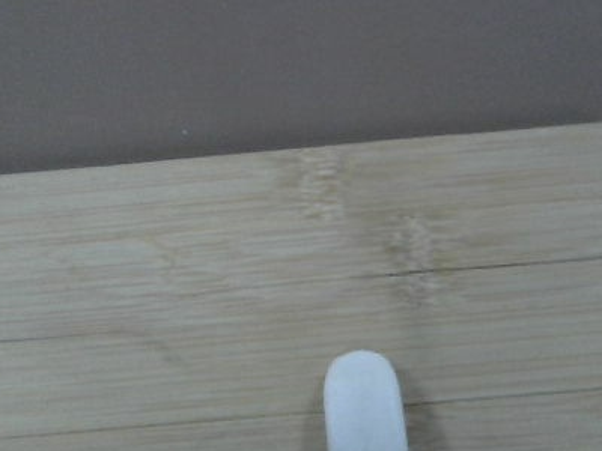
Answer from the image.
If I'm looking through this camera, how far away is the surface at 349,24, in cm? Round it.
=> Roughly 19 centimeters from the viewpoint.
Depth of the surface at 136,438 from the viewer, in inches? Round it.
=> Roughly 7 inches from the viewpoint.
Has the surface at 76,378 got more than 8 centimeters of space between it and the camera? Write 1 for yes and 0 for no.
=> 1
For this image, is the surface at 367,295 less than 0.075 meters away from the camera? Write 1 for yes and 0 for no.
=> 0
